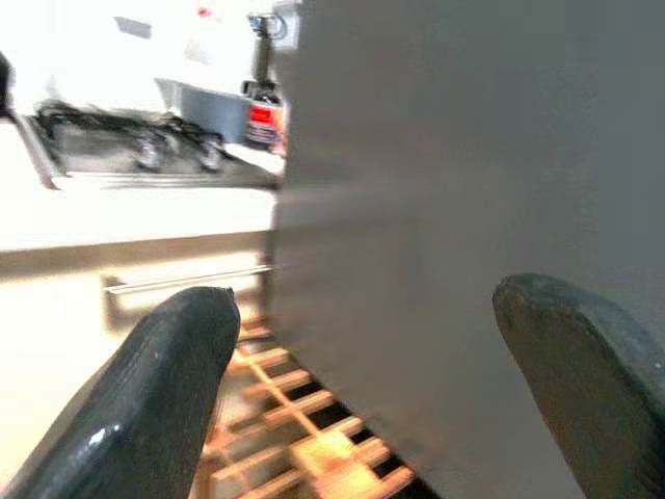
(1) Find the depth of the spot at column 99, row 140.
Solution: Roughly 23.4 in
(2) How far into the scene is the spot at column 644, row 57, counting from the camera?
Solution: Roughly 8.4 in
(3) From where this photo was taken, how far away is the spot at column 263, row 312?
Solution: Roughly 22.5 in
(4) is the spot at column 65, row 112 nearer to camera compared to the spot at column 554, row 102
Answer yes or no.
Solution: No
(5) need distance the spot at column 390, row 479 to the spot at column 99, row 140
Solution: Roughly 22.6 in
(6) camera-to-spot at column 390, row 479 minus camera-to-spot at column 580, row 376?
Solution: Roughly 11.4 in
